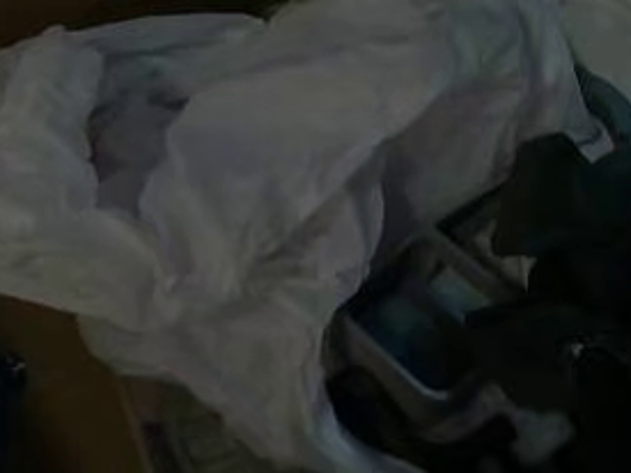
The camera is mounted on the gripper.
Comparing the spot at x=173, y=336 and the spot at x=207, y=409, the more distant object is the spot at x=207, y=409.
Seen from the camera, the spot at x=531, y=196 lies at a depth of 27.4 centimetres.
In camera coordinates, the spot at x=526, y=60 has a depth of 29.5 centimetres.
Of the spot at x=425, y=173 and the spot at x=99, y=363, the camera is farther from the spot at x=99, y=363.
The distance separating the spot at x=526, y=60 and the spot at x=207, y=409 is roughly 16.6 centimetres.
The spot at x=170, y=221 is at a depth of 25.5 centimetres.
A string stretched from the spot at x=99, y=363 to the spot at x=173, y=336 would measure 10.0 centimetres.
The distance of the spot at x=531, y=196 from the spot at x=425, y=173 is about 3.9 centimetres.
